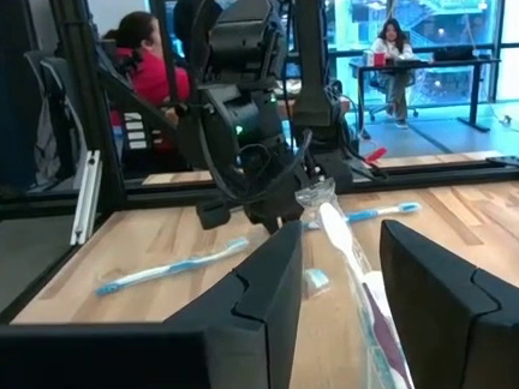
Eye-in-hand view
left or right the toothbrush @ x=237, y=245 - Left
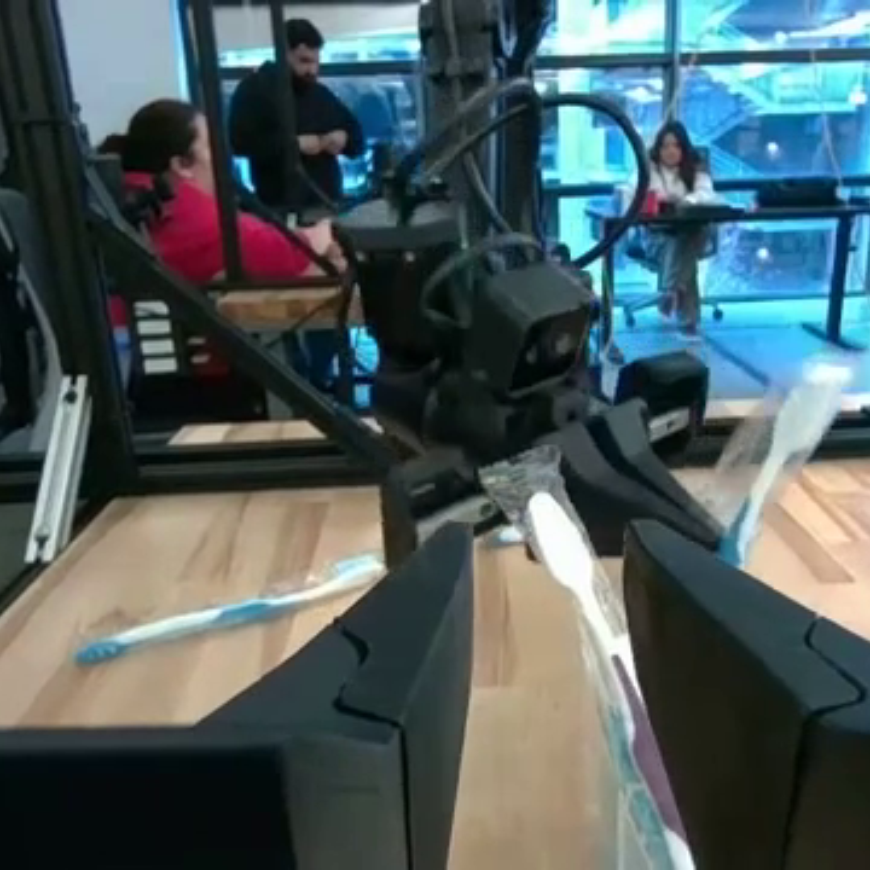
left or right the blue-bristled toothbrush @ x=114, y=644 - Left
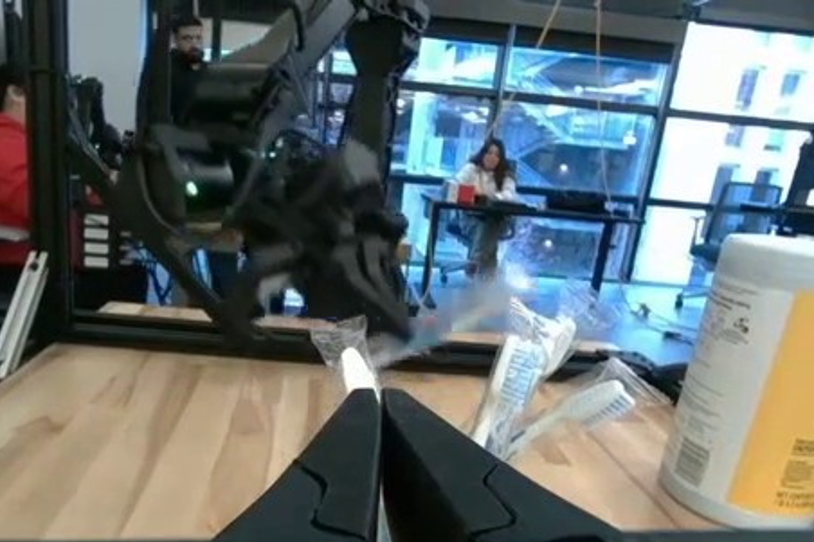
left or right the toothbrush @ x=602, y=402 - Right
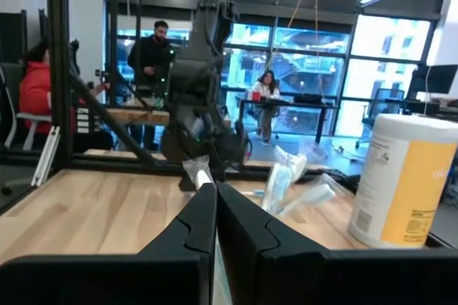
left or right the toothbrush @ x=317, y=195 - Right
